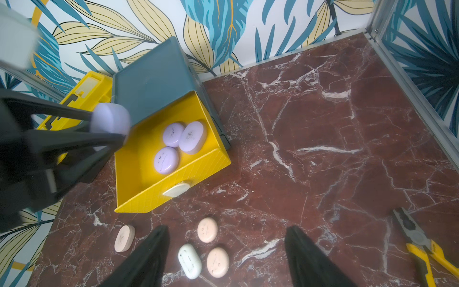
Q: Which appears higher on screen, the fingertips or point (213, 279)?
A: The fingertips
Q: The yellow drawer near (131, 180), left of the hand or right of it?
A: Left
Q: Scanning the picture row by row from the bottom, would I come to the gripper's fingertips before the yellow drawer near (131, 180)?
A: Yes
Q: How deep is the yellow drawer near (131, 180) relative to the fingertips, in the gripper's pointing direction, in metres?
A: 0.173 metres
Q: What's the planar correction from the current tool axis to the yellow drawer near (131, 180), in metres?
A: Left by 0.176 metres, then down by 0.107 metres
